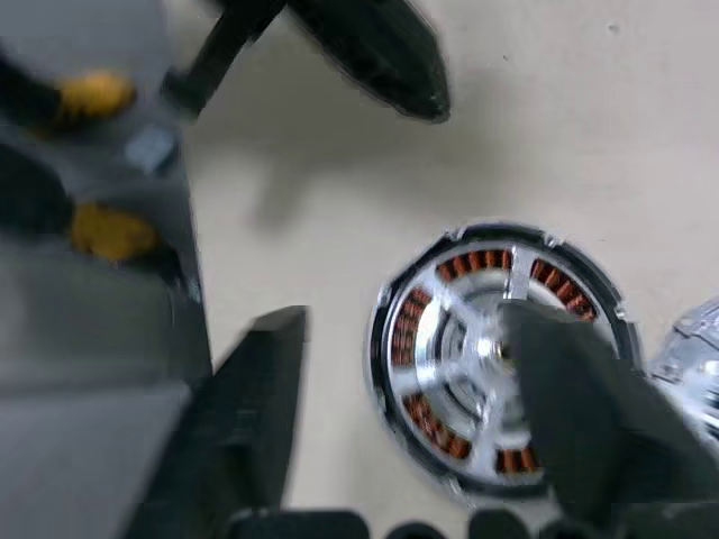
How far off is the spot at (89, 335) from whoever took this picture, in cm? Approximately 27 cm.
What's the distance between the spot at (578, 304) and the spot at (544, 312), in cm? Approximately 8 cm.
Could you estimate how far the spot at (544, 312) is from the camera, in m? Approximately 0.09 m.
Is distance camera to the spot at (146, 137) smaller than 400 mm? No.
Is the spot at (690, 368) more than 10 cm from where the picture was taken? Yes.
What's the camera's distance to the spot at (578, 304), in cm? Approximately 16 cm.
